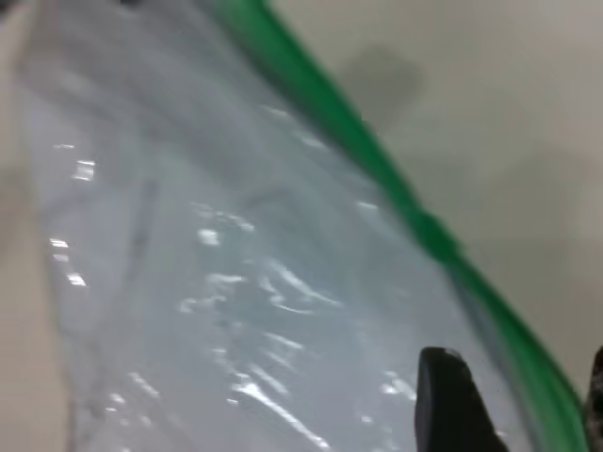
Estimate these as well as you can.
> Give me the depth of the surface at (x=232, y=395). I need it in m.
0.242 m, roughly.
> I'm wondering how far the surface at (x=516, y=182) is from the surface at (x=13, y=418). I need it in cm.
That's roughly 26.6 cm.
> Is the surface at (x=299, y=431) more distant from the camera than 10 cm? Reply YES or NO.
YES.
